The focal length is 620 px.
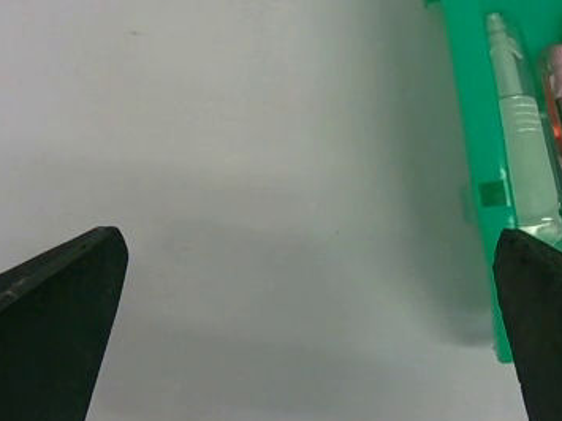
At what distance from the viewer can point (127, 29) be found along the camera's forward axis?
0.28 meters

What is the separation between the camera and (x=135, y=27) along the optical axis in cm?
27.8

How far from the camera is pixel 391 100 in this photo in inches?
9.84

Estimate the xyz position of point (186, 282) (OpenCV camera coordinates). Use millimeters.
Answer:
(-39, 30, 266)

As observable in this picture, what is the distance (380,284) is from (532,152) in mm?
78

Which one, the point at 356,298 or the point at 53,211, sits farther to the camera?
the point at 53,211

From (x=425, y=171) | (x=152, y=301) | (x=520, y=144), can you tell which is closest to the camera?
(x=520, y=144)

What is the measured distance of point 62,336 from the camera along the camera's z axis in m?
0.12

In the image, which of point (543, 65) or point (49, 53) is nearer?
point (543, 65)

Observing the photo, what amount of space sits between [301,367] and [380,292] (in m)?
0.04

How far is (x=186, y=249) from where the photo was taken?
0.875ft

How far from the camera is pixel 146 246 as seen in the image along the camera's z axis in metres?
0.27

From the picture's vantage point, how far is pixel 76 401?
0.13 m

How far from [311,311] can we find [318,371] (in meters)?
0.02

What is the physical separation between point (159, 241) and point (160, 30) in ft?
0.30

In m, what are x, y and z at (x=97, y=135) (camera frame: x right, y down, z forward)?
(-0.081, -0.034, 0.279)

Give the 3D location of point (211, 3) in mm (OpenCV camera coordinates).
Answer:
(-31, -91, 271)

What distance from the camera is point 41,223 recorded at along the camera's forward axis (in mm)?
282

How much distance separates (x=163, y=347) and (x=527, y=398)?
17.4 cm

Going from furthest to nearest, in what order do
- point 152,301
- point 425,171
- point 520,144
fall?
1. point 152,301
2. point 425,171
3. point 520,144

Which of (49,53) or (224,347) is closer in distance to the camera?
(224,347)

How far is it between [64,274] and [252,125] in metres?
0.15

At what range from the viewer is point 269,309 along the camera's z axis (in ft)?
0.84
